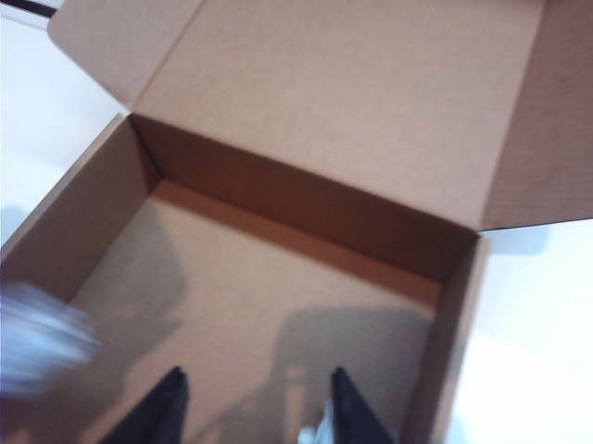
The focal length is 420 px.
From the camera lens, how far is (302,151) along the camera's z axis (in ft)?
0.71

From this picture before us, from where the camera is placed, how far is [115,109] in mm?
318

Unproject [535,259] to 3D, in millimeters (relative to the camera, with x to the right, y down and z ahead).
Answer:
(137, 23, 249)

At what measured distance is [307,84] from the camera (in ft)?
0.76

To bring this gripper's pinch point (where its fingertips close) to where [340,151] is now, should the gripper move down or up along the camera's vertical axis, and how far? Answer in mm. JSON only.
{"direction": "up", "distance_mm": 73}

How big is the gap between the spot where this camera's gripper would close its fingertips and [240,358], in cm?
13.6

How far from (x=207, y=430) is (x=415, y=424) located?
0.330 feet

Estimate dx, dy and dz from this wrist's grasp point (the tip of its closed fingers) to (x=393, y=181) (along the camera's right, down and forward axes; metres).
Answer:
(0.053, -0.056, 0.109)

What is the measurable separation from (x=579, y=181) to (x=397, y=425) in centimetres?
13.9

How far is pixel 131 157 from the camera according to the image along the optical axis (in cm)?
25.1

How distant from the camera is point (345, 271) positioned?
247 mm

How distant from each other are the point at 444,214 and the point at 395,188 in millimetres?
26

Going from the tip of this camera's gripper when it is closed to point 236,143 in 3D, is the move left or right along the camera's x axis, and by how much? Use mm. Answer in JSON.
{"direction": "left", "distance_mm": 25}

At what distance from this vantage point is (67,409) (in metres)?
0.22

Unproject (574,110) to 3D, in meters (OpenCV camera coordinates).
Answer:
(0.122, -0.049, 0.190)

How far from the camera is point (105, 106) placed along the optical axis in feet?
1.05

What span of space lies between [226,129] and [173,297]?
0.331 feet

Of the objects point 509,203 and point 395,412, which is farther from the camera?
point 395,412

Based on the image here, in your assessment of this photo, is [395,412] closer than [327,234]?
Yes

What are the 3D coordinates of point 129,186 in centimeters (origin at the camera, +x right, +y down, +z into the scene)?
(-10.5, -2.1, 25.8)

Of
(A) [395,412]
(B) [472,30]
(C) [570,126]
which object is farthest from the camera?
(B) [472,30]

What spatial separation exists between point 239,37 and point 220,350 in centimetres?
18.0

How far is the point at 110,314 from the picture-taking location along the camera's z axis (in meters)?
0.24

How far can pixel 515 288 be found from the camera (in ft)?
0.79

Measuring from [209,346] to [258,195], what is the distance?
89mm

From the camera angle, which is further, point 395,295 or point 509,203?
point 395,295

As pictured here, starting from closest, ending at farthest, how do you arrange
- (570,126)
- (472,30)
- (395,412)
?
(570,126), (395,412), (472,30)
